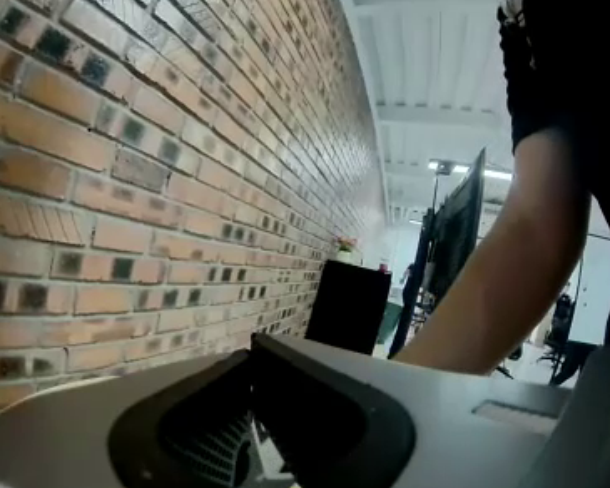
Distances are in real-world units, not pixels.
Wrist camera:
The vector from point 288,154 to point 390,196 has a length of 3.996 meters.
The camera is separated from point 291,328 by 1.369 meters.
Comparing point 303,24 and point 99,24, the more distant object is point 303,24.
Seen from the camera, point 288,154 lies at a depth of 0.883 meters.
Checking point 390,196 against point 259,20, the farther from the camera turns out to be point 390,196.
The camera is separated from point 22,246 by 0.215 meters.
